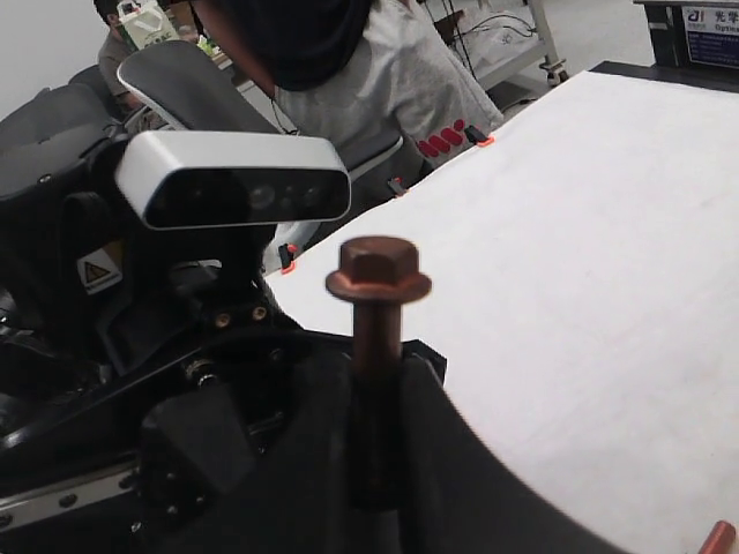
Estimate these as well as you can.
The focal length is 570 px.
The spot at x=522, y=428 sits 14 in from the camera.
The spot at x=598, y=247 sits 18 in from the camera.
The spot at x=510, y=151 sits 25 in from the camera.
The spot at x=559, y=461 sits 13 in from the camera.
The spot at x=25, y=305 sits 7 in from the camera.
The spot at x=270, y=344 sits 7 in from the camera.
